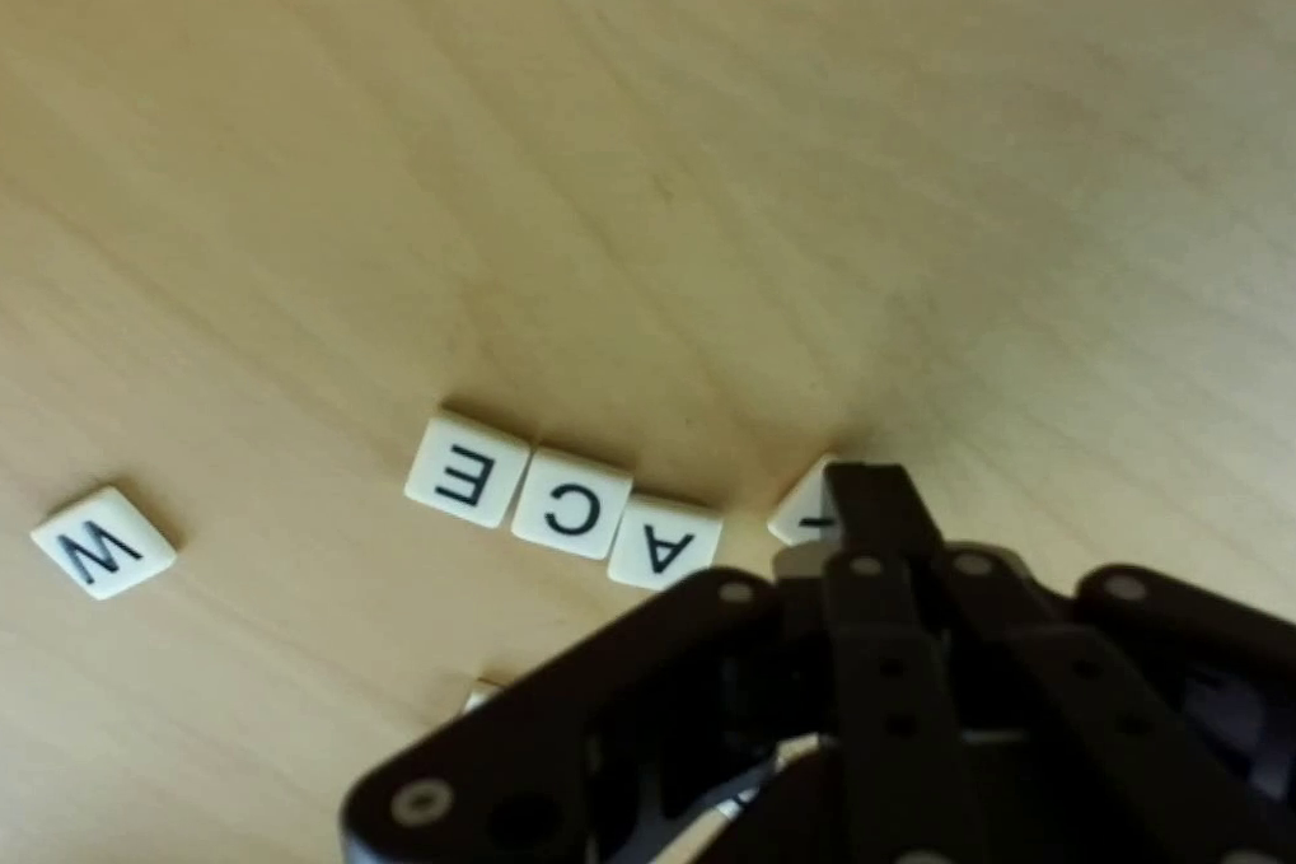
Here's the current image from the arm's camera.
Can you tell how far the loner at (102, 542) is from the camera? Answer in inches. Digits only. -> 6.8
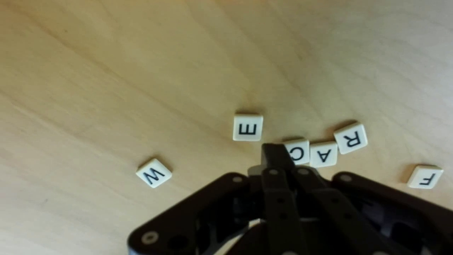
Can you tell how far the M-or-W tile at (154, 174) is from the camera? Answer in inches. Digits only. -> 7.2
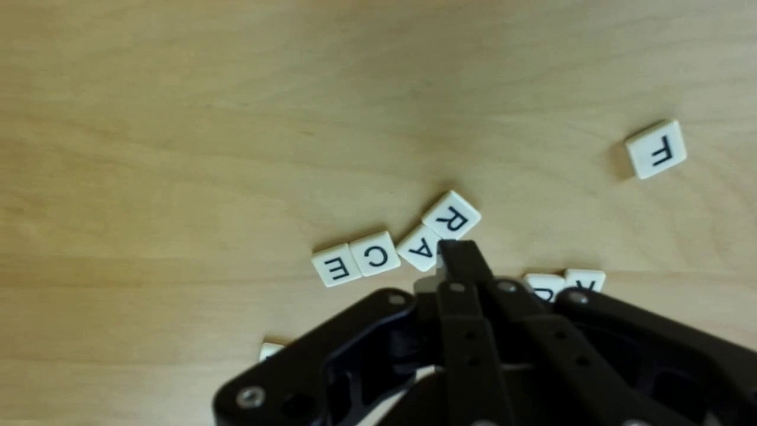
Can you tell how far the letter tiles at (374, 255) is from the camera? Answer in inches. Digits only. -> 7.6
